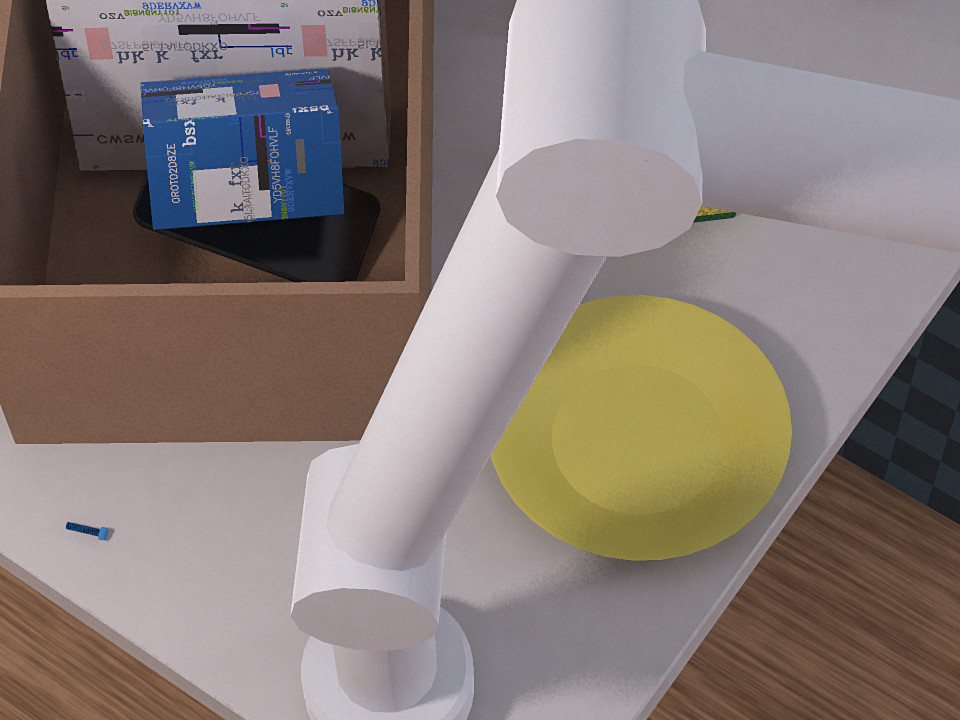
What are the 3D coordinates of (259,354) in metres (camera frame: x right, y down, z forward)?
(-0.130, -0.003, 1.379)

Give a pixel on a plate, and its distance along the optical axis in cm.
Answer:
(647, 431), 146.3 cm

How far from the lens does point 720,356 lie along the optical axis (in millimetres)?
1478

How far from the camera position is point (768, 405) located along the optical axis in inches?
57.27

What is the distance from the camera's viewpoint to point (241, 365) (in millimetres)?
1389

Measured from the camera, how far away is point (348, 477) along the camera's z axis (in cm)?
115.0

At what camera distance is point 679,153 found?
84.8 centimetres

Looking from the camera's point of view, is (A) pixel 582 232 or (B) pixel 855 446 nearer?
(A) pixel 582 232

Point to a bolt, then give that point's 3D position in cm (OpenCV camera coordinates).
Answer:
(88,530), at (-23.9, 10.4, 143.2)

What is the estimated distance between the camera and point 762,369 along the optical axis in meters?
1.47

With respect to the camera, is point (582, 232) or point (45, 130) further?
point (45, 130)

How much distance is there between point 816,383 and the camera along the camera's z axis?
1.48 meters

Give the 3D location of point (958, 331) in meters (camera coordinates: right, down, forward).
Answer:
(0.451, -0.027, 2.208)

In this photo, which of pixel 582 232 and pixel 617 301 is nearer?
pixel 582 232

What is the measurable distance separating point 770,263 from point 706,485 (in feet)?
0.57

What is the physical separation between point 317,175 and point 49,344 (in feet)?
0.65

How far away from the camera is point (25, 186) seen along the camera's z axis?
4.826 feet

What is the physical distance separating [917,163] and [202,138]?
0.64m

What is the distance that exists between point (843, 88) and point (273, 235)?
68.6 centimetres
